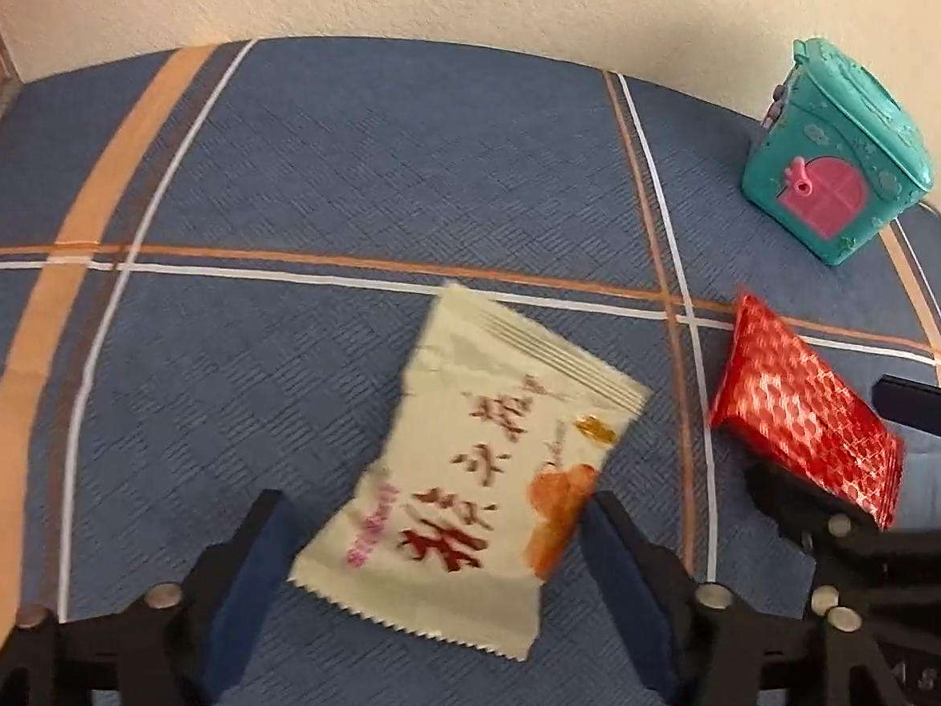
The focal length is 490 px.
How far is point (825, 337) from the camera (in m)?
0.17
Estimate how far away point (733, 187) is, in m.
0.19
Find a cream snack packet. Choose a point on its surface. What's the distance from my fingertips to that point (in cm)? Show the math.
Where the fingertips would meet: at (433, 500), depth ≈ 13.1 cm
Cream snack packet: at (446, 541), depth ≈ 10.9 cm
Forward = object depth - fingertip depth = 10.9 - 13.1 = -2.2 cm
Right of the fingertips ≈ 0.3 cm
Down from the fingertips ≈ 0.5 cm
Total distance = √(forward² + right² + down²) = √((-2.2)² + 0.3² + 0.5²) = 2.3 cm
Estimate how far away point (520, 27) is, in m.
0.21
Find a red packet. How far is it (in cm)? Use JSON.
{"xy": [780, 394], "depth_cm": 13.6}
